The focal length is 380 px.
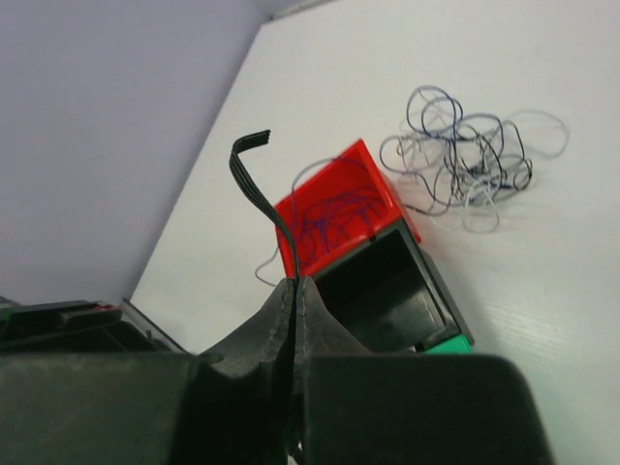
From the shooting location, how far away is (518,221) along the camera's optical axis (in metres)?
0.362

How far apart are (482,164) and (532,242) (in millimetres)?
103

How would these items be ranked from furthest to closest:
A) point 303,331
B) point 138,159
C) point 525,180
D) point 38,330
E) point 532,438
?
point 138,159 → point 525,180 → point 38,330 → point 303,331 → point 532,438

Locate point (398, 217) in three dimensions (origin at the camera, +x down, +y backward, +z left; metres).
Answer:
(-0.017, -0.358, -0.081)

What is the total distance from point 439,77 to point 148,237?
649 millimetres

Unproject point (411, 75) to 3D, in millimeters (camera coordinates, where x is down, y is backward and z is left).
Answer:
(-221, -526, -137)

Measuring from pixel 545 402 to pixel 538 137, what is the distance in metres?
0.248

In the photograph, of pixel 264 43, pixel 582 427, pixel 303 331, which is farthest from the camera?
pixel 264 43

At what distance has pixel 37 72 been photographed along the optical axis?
64.0cm

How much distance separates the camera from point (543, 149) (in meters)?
0.372

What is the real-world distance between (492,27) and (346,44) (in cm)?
25.6

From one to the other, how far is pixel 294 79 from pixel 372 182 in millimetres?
349

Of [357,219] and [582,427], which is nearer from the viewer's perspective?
[582,427]

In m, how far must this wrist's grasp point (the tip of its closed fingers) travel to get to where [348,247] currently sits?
0.236

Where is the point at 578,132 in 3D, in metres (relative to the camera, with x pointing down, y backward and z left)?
(-0.097, -0.357, -0.252)

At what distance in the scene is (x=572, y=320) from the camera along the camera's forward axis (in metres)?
0.307

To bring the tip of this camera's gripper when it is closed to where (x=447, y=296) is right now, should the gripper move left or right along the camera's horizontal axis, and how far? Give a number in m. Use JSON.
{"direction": "right", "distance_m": 0.120}

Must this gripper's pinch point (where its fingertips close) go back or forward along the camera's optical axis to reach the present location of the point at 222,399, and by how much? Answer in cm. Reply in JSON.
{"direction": "back", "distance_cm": 10.8}

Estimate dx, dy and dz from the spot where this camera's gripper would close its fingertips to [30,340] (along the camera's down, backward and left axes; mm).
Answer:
(41, -68, 157)

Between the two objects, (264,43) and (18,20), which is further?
(264,43)

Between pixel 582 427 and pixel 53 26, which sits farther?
pixel 53 26

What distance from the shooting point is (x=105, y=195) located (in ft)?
2.454

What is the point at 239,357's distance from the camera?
0.072 meters

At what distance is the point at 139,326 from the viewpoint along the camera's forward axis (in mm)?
713

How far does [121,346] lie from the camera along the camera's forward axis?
0.878ft

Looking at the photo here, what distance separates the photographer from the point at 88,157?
71.6 cm

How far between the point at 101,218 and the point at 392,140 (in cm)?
58.7
